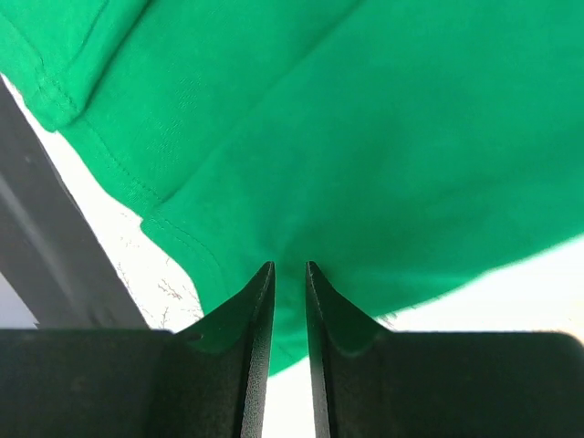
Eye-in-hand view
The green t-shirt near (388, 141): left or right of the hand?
Right
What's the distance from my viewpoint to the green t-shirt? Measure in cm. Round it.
12 cm
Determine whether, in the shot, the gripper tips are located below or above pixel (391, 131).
Below
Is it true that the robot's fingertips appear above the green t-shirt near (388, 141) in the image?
No
